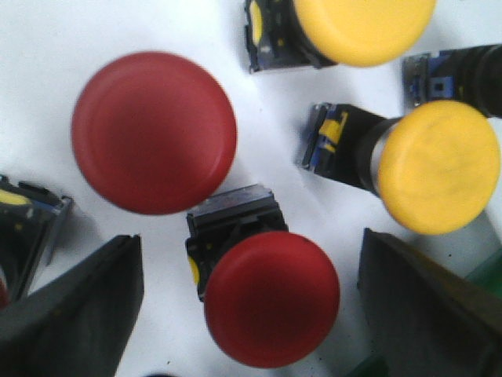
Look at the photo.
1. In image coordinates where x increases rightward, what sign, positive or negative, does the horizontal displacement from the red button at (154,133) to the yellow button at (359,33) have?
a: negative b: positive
b: positive
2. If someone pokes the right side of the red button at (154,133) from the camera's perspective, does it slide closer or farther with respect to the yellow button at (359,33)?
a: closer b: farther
b: farther
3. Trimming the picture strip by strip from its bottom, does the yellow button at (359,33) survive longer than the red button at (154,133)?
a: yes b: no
a: yes
